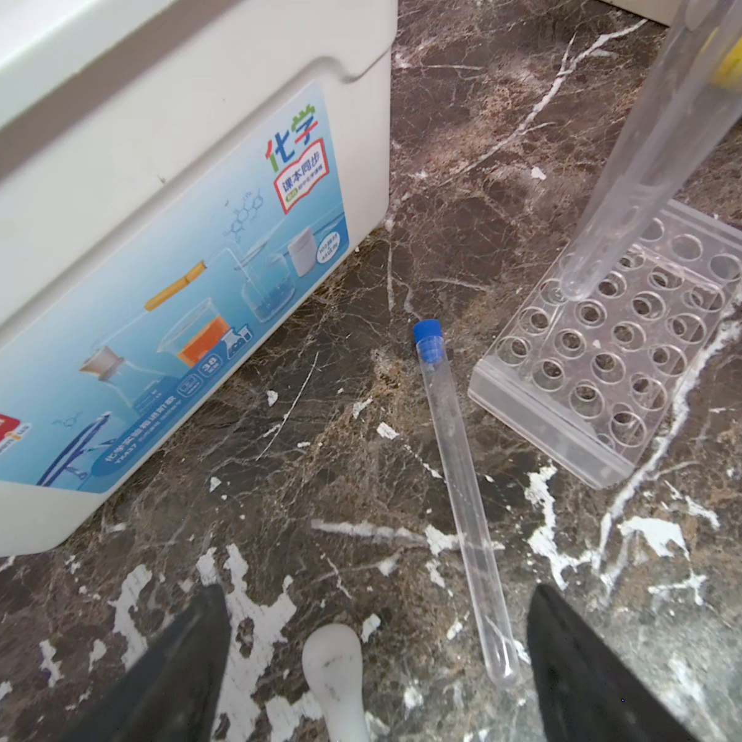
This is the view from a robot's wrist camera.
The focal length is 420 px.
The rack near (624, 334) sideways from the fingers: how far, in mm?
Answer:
Right 119mm
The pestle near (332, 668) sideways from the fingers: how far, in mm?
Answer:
Left 15mm
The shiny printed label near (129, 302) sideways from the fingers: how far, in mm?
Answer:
Left 87mm
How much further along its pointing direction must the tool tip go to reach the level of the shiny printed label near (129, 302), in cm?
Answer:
8.5cm
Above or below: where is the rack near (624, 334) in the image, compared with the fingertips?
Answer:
Above
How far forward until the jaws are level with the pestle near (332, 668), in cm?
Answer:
3.8cm
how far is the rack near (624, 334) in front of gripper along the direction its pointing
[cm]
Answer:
11.8cm
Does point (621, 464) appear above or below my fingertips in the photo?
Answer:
Above
